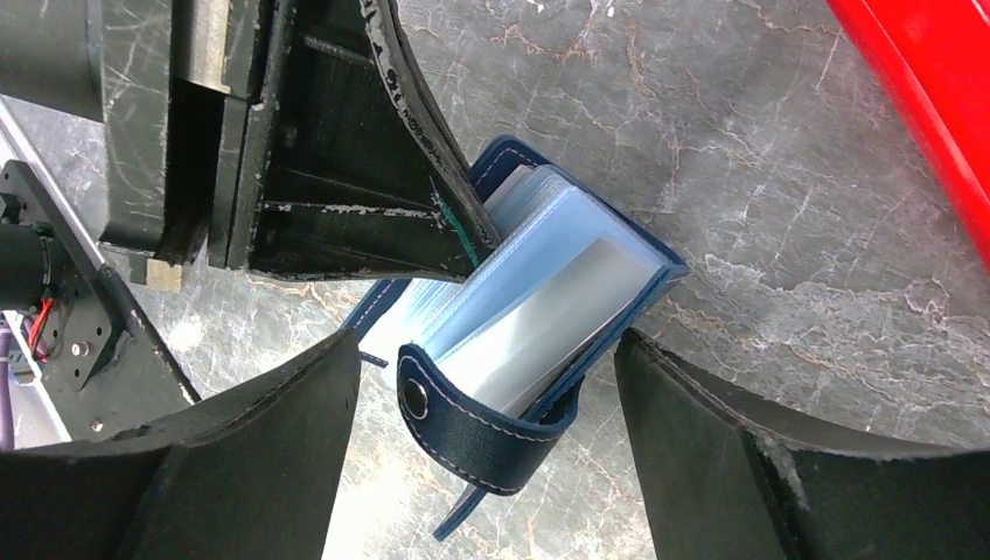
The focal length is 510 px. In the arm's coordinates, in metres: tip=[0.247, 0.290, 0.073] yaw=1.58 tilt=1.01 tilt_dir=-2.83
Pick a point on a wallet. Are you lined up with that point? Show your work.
Wallet: pixel (521, 390)
Where the gripper would land if lowered vertically: (487, 338)
Gap right in the picture ≈ 0.014 m
Gap up in the picture ≈ -0.013 m
Picture right, in the arm's axes = (cos(yaw), sin(yaw)) = (cos(1.58), sin(1.58)) = (-0.009, 1.000)
Picture up, in the arm's axes = (-sin(yaw), cos(yaw)) = (-1.000, -0.009)
Move = gap right · picture right + gap up · picture up = 0.014 · (-0.009, 1.000) + (-0.013) · (-1.000, -0.009) = (0.013, 0.014) m
Goal = tip + move = (0.247, 0.290) + (0.013, 0.014) = (0.260, 0.304) m
Distance to move = √(0.013² + 0.014²) = 0.019 m
Lined up (within 0.02 m)? 0.019 < 0.02, so yes
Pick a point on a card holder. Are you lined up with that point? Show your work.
Card holder: pixel (489, 446)
Where the gripper would land if lowered vertically: (487, 338)
Gap right in the picture ≈ 0.012 m
Gap up in the picture ≈ -0.024 m
Picture right, in the arm's axes = (cos(yaw), sin(yaw)) = (cos(1.58), sin(1.58)) = (-0.009, 1.000)
Picture up, in the arm's axes = (-sin(yaw), cos(yaw)) = (-1.000, -0.009)
Move = gap right · picture right + gap up · picture up = 0.012 · (-0.009, 1.000) + (-0.024) · (-1.000, -0.009) = (0.024, 0.012) m
Goal = tip + move = (0.247, 0.290) + (0.024, 0.012) = (0.271, 0.302) m
Distance to move = √(0.024² + 0.012²) = 0.027 m
Lined up (within 0.02 m)? 0.027 ≥ 0.02, so no
